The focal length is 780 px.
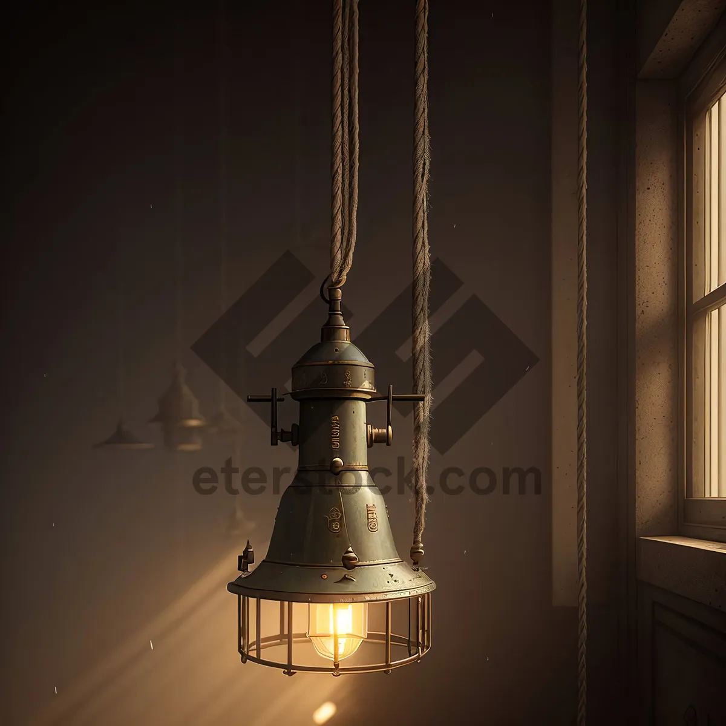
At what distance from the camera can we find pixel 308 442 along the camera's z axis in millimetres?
1096

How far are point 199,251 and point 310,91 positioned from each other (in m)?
0.46

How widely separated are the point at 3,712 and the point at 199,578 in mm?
530

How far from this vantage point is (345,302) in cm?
179

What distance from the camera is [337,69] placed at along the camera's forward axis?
1.13 meters

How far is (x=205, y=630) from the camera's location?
1734 mm

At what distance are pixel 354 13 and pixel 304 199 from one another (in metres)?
0.65

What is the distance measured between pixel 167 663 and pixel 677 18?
1717mm

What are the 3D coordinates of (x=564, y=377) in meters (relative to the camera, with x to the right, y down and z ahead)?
(0.46, 0.03, 1.78)

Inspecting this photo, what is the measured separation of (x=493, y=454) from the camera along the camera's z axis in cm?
177

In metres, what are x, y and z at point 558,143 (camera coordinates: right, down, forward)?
(0.45, -0.51, 1.81)

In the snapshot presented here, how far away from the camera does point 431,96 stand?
183 centimetres

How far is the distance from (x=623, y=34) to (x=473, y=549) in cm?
123

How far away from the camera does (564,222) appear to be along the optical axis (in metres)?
1.81

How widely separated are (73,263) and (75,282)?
4 centimetres

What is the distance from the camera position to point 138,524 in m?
1.76

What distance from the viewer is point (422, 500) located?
124 cm

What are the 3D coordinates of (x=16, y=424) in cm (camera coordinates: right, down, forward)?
(-80, 14, 179)
